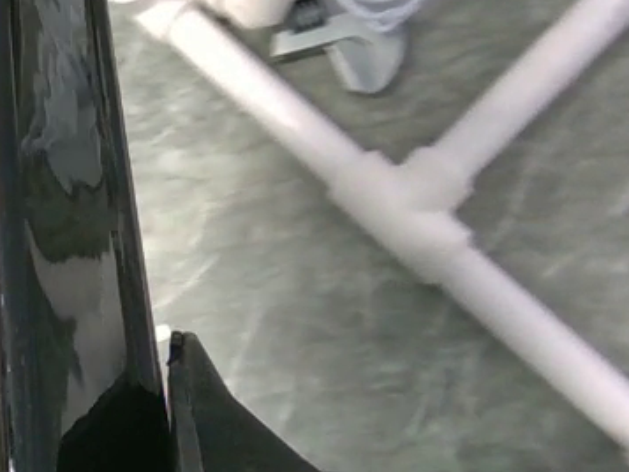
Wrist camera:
[request] Estimate the distance between the camera and the spot at (501, 435). [mm] Just the number.
[reply] 414
[request] Is the spot at (525, 427) further away from the camera than the spot at (127, 449)?
[reply] yep
[request] What is the depth value of the spot at (538, 124), in mm? Just the number.
[reply] 419
[request] Estimate how far from the lens the spot at (87, 384) is. [mm] Just the number.
[reply] 97
[request] What's the camera depth reading for the spot at (548, 342), in mm? Just the number.
[reply] 388
